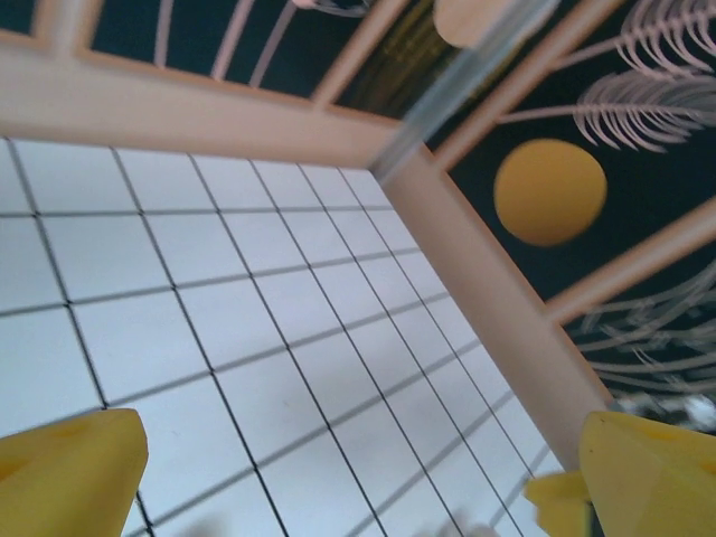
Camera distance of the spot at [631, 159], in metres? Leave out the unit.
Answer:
0.660
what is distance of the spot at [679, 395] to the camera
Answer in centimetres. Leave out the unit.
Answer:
66.2
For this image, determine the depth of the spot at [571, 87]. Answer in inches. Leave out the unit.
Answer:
27.4
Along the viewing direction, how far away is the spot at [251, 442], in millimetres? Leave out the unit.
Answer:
419
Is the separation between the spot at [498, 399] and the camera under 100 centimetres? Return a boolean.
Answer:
True
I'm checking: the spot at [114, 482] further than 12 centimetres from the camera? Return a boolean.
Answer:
False
